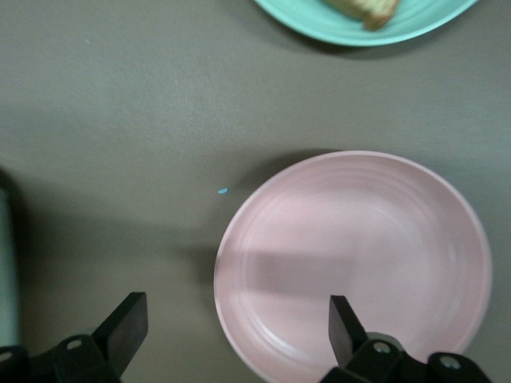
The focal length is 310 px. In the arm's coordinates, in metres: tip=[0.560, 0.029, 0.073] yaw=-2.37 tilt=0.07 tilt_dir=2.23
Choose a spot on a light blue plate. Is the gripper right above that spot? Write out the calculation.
Light blue plate: pixel (311, 17)
Where the gripper would land: (245, 259)
Error right in the image ≈ 0.049 m
Error up in the image ≈ 0.170 m
Image right, in the arm's axes = (cos(yaw), sin(yaw)) = (cos(-2.37), sin(-2.37)) = (-0.717, -0.697)
Image up, in the arm's axes = (-sin(yaw), cos(yaw)) = (0.697, -0.717)
Move = error right × image right + error up × image up = 0.049 × (-0.717, -0.697) + 0.170 × (0.697, -0.717) = (0.083, -0.156) m
New position = tip + move = (0.560, 0.029) + (0.083, -0.156) = (0.643, -0.127) m
Length of the move = √(0.083² + (-0.156)²) = 0.177 m
Lined up (within 0.02 m)? 0.177 ≥ 0.02, so no
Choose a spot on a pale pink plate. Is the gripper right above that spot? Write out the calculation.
Pale pink plate: pixel (366, 227)
Where the gripper would land: (245, 259)
Error right in the image ≈ 0.094 m
Error up in the image ≈ 0.023 m
Image right, in the arm's axes = (cos(yaw), sin(yaw)) = (cos(-2.37), sin(-2.37)) = (-0.717, -0.697)
Image up, in the arm's axes = (-sin(yaw), cos(yaw)) = (0.697, -0.717)
Move = error right × image right + error up × image up = 0.094 × (-0.717, -0.697) + 0.023 × (0.697, -0.717) = (-0.051, -0.082) m
New position = tip + move = (0.560, 0.029) + (-0.051, -0.082) = (0.509, -0.053) m
Length of the move = √((-0.051)² + (-0.082)²) = 0.097 m
Lined up (within 0.02 m)? 0.097 ≥ 0.02, so no
